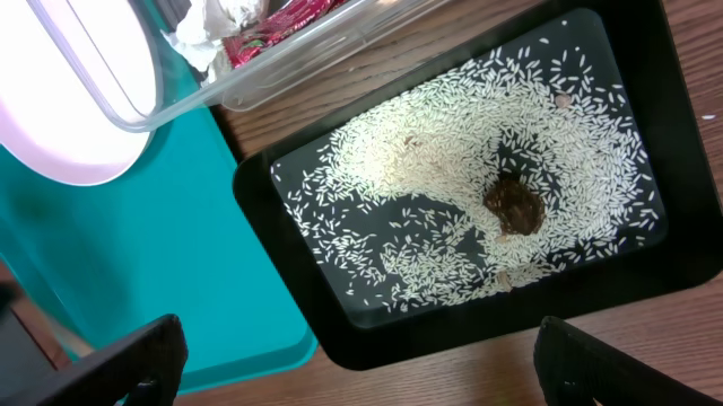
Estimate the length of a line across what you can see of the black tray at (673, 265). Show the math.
True size ≈ 28.4 cm
Edges: (265, 247), (695, 122)
Size in the image = √((695 - 265)² + (247 - 122)²) = 448 px
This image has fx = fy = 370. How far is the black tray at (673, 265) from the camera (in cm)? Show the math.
Distance = focal length × true size / size in the image = 370 × 28.4 / 448 = 23.5 cm
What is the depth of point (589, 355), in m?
0.073
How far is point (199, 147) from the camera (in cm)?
30.4
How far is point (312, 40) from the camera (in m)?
0.167
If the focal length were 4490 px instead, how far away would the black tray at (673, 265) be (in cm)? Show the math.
Distance = focal length × true size / size in the image = 4490 × 28.4 / 448 = 284.6 cm
